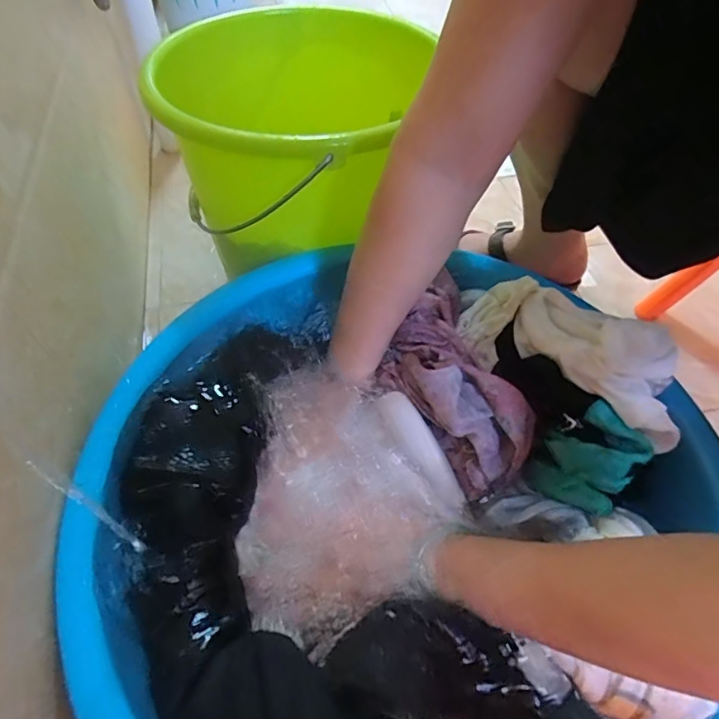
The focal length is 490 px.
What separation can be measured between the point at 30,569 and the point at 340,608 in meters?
0.201

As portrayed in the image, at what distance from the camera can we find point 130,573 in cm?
33.5

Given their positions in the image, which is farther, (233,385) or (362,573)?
(233,385)

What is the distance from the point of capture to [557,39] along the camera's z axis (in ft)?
0.854

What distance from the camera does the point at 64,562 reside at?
12.97 inches

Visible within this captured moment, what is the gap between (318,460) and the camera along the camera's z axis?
40.2cm

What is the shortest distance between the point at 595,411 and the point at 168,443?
0.341 metres

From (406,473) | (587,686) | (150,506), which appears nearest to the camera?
(587,686)

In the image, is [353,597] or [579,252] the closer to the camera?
[353,597]

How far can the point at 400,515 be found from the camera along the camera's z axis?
38.1 centimetres

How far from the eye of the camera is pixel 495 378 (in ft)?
1.229

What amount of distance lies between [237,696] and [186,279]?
1.818 ft

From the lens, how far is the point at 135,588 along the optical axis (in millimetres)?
326

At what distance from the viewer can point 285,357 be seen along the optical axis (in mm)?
447

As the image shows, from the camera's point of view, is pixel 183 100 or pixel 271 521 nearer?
pixel 271 521

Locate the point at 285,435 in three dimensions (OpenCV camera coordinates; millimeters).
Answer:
(-62, 62, 411)

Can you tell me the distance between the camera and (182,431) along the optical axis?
397mm

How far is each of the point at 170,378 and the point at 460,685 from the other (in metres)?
0.311

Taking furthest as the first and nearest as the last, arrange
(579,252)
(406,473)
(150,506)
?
(579,252) > (406,473) > (150,506)

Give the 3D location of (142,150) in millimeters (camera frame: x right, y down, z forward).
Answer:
(-357, -342, 780)

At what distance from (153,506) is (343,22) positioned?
1.943 ft

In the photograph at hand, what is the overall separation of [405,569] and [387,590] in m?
0.019

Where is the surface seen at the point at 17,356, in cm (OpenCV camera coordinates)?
(-23.1, -0.2, 32.5)
